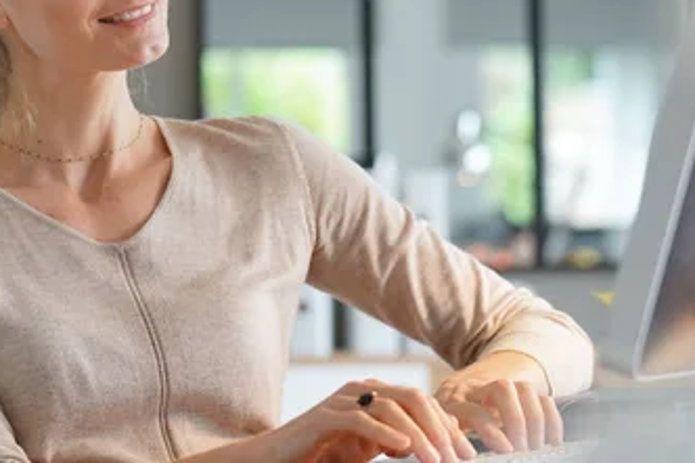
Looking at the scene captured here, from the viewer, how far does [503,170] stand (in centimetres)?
469

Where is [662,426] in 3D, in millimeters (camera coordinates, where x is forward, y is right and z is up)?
(569, 107, -66)

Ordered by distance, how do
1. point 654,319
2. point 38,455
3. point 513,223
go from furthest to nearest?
point 513,223, point 38,455, point 654,319

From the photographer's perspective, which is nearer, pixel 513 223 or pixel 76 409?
pixel 76 409

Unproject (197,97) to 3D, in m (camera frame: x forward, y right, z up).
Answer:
(3.93, -0.35, 0.31)

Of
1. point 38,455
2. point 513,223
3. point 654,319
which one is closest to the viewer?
point 654,319

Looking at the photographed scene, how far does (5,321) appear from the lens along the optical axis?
5.08ft

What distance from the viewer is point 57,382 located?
5.07 ft

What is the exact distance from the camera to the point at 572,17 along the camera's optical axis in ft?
19.3

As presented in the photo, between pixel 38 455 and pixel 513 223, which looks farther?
pixel 513 223

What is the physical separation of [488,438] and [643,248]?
179mm

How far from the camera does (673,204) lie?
1.12 meters

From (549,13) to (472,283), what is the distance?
3.52 metres

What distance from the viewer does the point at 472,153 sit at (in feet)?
15.4

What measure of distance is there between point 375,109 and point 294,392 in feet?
5.13

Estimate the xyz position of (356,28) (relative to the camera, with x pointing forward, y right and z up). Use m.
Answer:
(4.34, 0.02, 0.53)

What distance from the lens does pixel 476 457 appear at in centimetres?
117

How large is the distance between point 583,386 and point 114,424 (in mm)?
459

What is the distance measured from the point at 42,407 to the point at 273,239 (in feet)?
1.05

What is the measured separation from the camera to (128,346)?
158cm

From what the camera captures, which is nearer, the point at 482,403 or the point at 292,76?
the point at 482,403

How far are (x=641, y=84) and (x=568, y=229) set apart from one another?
2107 millimetres

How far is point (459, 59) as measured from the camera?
18.0ft
